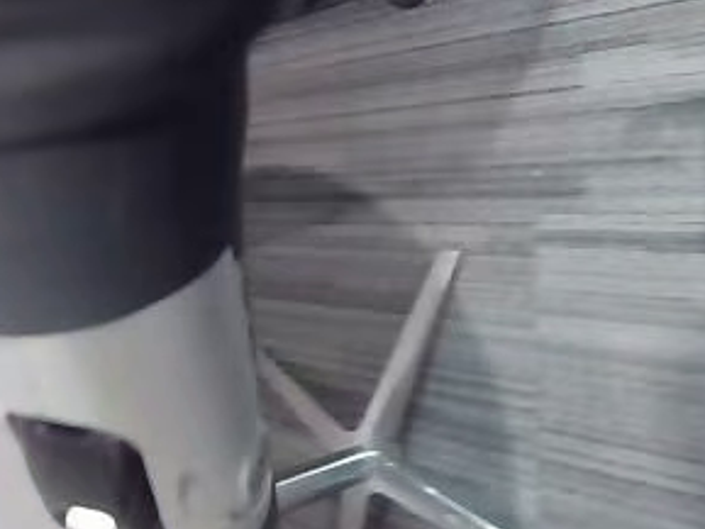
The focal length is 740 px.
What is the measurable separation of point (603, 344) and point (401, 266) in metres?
0.229

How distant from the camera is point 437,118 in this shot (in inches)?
31.31

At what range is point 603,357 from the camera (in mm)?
683

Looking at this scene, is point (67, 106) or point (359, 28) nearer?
point (67, 106)

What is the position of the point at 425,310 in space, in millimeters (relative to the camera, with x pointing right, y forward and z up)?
(76, 783, -46)

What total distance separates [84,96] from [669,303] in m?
0.665

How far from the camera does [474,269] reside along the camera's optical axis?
30.05 inches

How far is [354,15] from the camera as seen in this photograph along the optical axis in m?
0.873

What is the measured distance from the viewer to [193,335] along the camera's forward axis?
6.5cm

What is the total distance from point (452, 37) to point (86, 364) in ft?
2.552

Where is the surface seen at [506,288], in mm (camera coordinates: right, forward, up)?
(151, 741, -21)

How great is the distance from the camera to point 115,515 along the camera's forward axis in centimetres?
7.4

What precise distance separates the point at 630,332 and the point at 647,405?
0.202 feet

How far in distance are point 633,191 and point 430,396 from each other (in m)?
0.292

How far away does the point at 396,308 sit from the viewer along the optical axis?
0.824 meters

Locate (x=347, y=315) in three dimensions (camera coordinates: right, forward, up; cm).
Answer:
(-0.6, 86.9, -5.7)

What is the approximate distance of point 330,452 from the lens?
81.3 cm

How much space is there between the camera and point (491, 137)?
752 millimetres

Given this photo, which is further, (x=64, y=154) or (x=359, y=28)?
(x=359, y=28)

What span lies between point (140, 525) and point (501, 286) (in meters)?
0.691
